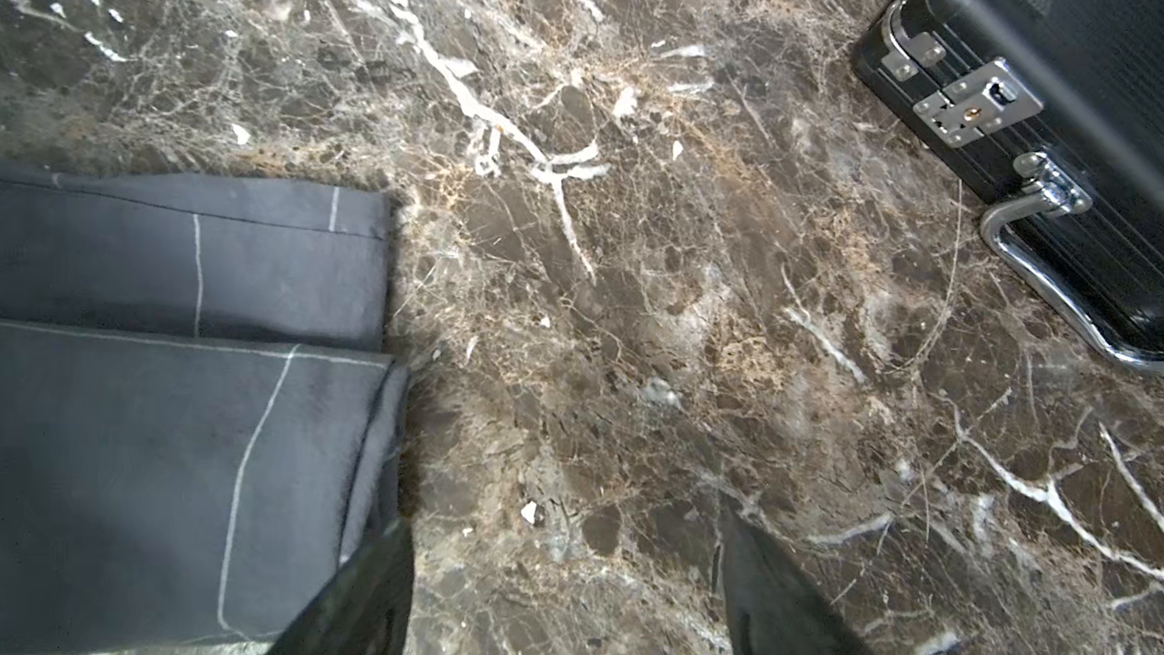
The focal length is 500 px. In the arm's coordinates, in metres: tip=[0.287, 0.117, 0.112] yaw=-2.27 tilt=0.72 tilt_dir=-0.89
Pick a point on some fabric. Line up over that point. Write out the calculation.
Fabric: pixel (129, 480)
Going straight down, the gripper lands at: (521, 465)
Offset right in the picture ≈ -0.126 m
Offset up in the picture ≈ 0.000 m
Picture right, in the arm's axes = (cos(yaw), sin(yaw)) = (cos(-2.27), sin(-2.27)) = (-0.644, -0.765)
Picture up, in the arm's axes = (-sin(yaw), cos(yaw)) = (0.765, -0.644)
Move = offset right × picture right + offset up × picture up = -0.126 × (-0.644, -0.765) + 0.000 × (0.765, -0.644) = (0.081, 0.096) m
New position = tip + move = (0.287, 0.117) + (0.081, 0.096) = (0.368, 0.213) m
Length of the move = √(0.081² + 0.096²) = 0.126 m
Already lined up (within 0.02 m)? 0.126 ≥ 0.02, so no
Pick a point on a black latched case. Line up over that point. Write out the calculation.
Black latched case: pixel (1067, 51)
Going straight down, the gripper lands at: (521, 465)
Offset right in the picture ≈ 0.206 m
Offset up in the picture ≈ 0.153 m
Picture right, in the arm's axes = (cos(yaw), sin(yaw)) = (cos(-2.27), sin(-2.27)) = (-0.644, -0.765)
Picture up, in the arm's axes = (-sin(yaw), cos(yaw)) = (0.765, -0.644)
Move = offset right × picture right + offset up × picture up = 0.206 × (-0.644, -0.765) + 0.153 × (0.765, -0.644) = (-0.016, -0.256) m
New position = tip + move = (0.287, 0.117) + (-0.016, -0.256) = (0.271, -0.139) m
Length of the move = √((-0.016)² + (-0.256)²) = 0.256 m
Already lined up (within 0.02 m)? 0.256 ≥ 0.02, so no
